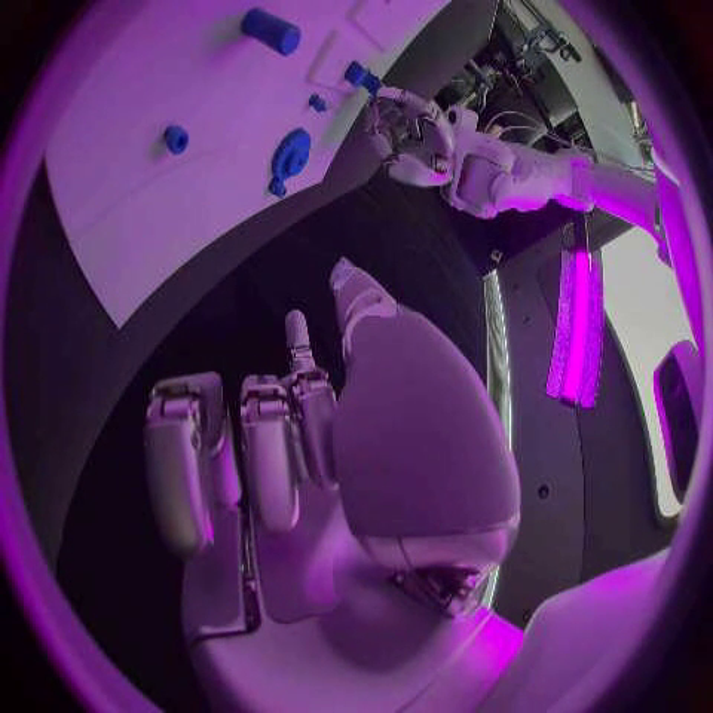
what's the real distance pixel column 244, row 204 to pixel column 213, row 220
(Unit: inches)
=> 1.9
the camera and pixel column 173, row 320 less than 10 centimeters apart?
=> nope
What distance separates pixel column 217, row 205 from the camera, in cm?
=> 16.4
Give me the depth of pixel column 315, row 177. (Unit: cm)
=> 31.8
